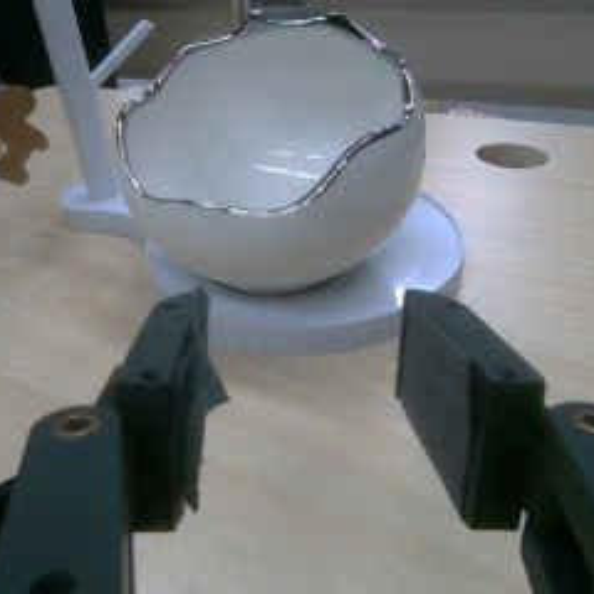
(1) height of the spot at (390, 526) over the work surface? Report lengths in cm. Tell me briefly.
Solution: Relative to the work surface, the height of the spot at (390, 526) is 0.0 cm.
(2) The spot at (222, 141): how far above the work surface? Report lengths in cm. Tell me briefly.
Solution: Measured up from the work surface, the spot at (222, 141) is at 6.2 cm.
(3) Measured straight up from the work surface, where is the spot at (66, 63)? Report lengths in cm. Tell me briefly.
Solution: Measured up from the work surface, the spot at (66, 63) is at 9.6 cm.
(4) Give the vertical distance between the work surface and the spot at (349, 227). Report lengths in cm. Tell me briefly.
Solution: Relative to the work surface, the height of the spot at (349, 227) is 5.9 cm.
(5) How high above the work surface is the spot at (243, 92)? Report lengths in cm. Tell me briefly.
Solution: Measured up from the work surface, the spot at (243, 92) is at 8.3 cm.
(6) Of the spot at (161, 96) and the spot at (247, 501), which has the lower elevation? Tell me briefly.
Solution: Of the spot at (161, 96) and the spot at (247, 501), the spot at (247, 501) is lower.
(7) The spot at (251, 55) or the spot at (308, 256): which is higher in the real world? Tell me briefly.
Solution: The one that's higher is the spot at (251, 55).
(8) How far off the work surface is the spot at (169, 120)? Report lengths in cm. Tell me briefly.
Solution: Measured up from the work surface, the spot at (169, 120) is at 7.8 cm.
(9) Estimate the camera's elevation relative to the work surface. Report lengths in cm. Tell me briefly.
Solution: The camera is 15.6 cm above the work surface.
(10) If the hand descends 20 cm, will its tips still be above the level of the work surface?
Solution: Nope
